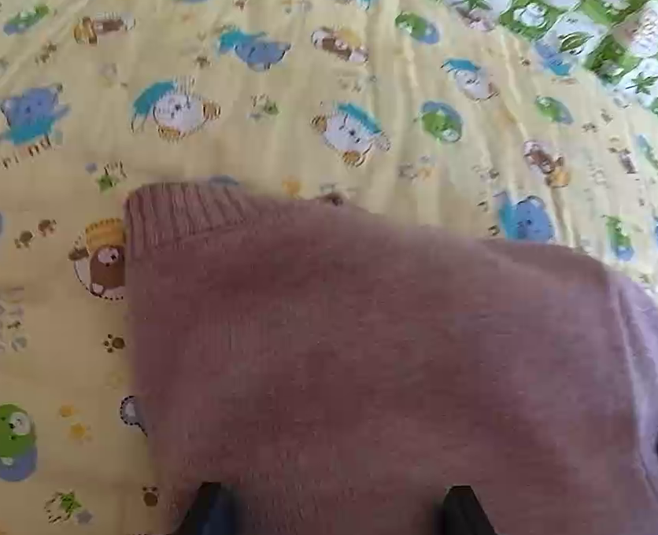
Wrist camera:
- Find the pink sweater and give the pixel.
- 371,393
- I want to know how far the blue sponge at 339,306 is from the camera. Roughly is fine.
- This photo doesn't show any blue sponge.
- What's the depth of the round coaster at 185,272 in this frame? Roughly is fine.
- I can't find the round coaster in this picture.
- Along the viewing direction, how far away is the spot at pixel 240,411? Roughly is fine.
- Roughly 13 centimeters
